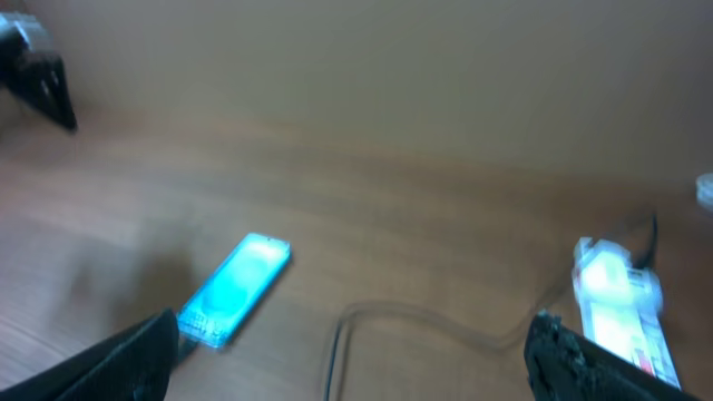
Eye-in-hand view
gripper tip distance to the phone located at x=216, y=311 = 341mm
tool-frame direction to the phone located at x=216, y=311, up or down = down
